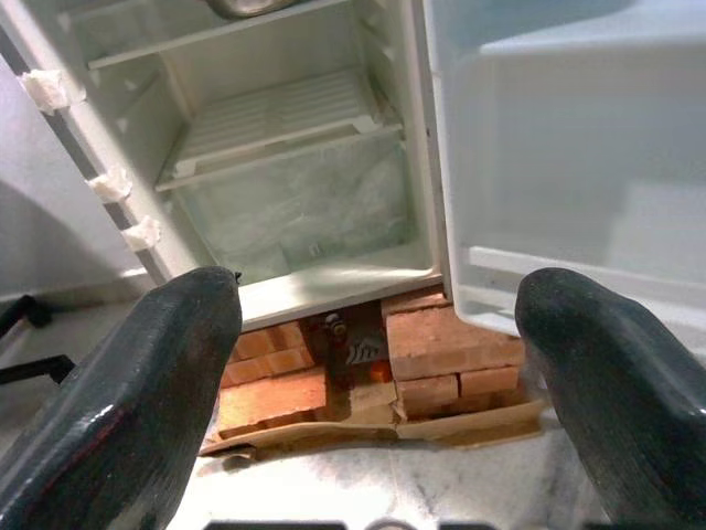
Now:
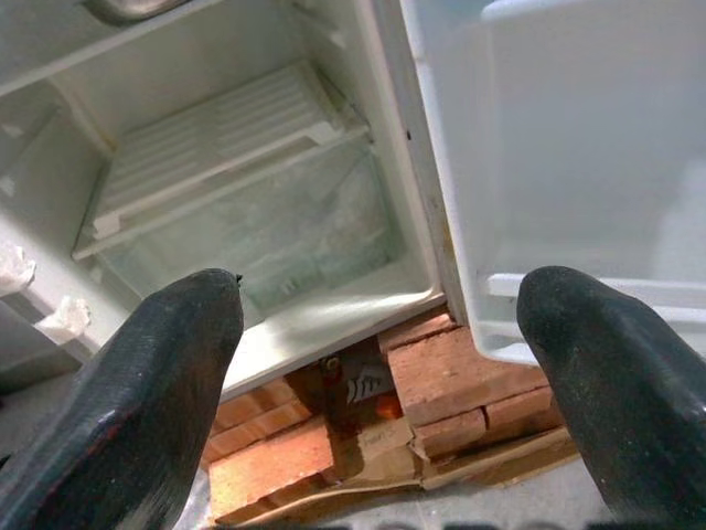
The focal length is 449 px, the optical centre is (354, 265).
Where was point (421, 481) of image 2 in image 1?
[395, 427]
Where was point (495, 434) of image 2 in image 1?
[466, 404]
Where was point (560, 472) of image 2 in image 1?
[517, 445]
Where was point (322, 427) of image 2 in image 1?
[321, 375]
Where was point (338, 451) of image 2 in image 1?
[331, 397]
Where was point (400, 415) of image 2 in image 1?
[389, 379]
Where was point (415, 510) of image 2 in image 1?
[386, 455]
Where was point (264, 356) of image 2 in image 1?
[284, 299]
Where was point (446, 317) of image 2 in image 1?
[441, 295]
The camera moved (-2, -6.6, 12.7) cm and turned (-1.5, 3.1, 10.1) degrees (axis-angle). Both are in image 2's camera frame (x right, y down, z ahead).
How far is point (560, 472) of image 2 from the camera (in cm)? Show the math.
Same point in image 1: (517, 445)
Lens distortion: small
Corrected for the turn = (517, 445) rotated by (1.5, -3.1, -10.1) degrees = (516, 400)
Parallax in y = 400 − 472 = -72 px
Pixels from centre = 400 − 265 = 135 px
Depth = (focal length × move down − pixels from centre × move ahead) / parallax = (449 × (-6.6) − 135 × 12.7) / (-72) = (-2963.4 − 1714.5) / (-72) = -4677.9 / (-72) = 65.0 cm
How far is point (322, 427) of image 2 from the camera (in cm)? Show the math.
Same point in image 1: (321, 375)
Lens distortion: small
Corrected for the turn = (321, 375) rotated by (1.5, -3.1, -10.1) degrees = (316, 369)
Parallax in y = 369 − 427 = -58 px
Pixels from centre = 369 − 265 = 104 px
Depth = (focal length × move down − pixels from centre × move ahead) / parallax = (449 × (-6.6) − 104 × 12.7) / (-58) = (-2963.4 − 1320.8) / (-58) = -4284.2 / (-58) = 73.9 cm
